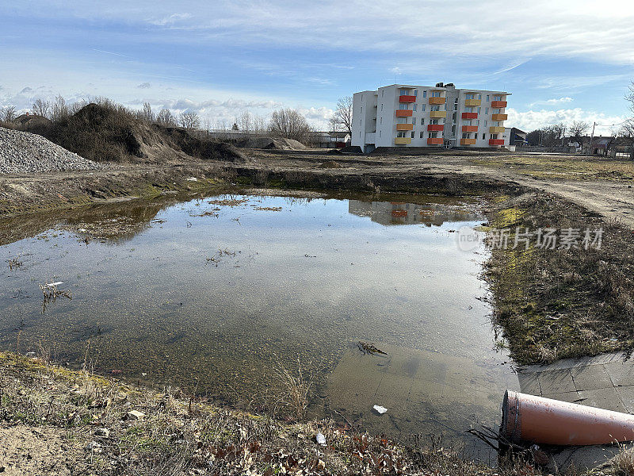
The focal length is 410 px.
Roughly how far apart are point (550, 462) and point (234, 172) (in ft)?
105

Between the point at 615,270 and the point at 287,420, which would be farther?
the point at 615,270

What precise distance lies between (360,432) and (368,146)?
213 feet

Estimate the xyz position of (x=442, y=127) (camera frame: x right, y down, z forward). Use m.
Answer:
(19.72, -17.35, 64.75)

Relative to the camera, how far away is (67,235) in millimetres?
15312

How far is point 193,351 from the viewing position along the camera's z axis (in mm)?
7043

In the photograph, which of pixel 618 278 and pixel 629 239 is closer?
pixel 618 278

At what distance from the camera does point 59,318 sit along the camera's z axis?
26.7ft

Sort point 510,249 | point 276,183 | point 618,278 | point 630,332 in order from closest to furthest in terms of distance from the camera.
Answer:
point 630,332 < point 618,278 < point 510,249 < point 276,183

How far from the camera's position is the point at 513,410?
190 inches

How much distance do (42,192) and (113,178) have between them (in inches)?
200

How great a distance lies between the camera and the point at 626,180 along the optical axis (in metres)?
23.8

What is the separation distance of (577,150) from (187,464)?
9360 cm

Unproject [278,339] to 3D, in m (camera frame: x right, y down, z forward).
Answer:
(-0.70, 1.87, 7.56)

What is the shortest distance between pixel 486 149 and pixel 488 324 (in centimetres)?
5886

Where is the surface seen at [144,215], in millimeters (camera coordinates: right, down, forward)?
(-8435, -1105, 20188)

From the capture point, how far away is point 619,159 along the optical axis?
46.8 m

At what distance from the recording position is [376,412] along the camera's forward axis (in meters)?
5.65

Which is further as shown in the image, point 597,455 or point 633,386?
point 633,386

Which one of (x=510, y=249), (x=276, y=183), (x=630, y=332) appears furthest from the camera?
(x=276, y=183)

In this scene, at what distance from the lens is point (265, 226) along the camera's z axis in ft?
58.6

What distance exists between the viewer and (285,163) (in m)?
41.2

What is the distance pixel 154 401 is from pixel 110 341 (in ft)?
8.58
